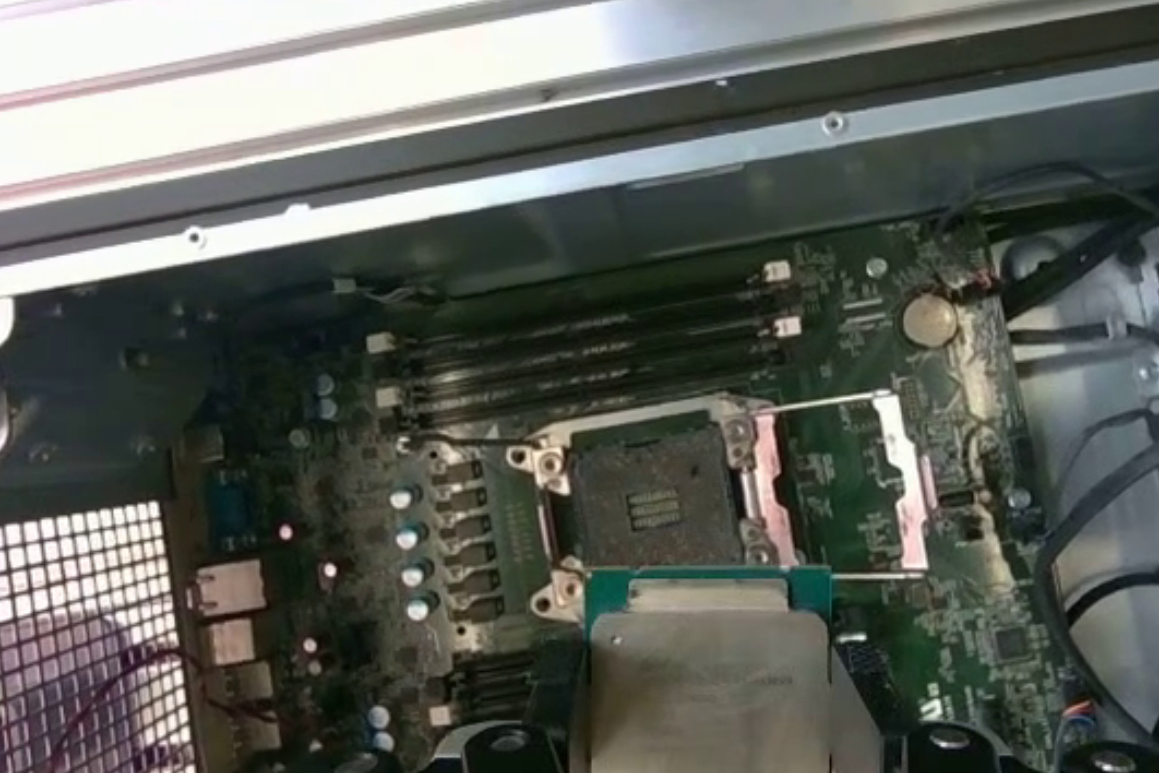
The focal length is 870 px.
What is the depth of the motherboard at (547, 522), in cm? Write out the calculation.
Real size ≈ 30.5 cm
Edges: (204, 546), (1034, 490)
Apparent size = sqrt((1034 - 204)^2 + (546 - 490)^2) = 832 px
Distance from the camera = focal length * real size / apparent size = 870 * 30.5 / 832 = 31.9 cm
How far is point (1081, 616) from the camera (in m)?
0.331
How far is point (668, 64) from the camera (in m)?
0.357
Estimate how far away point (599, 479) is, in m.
0.323
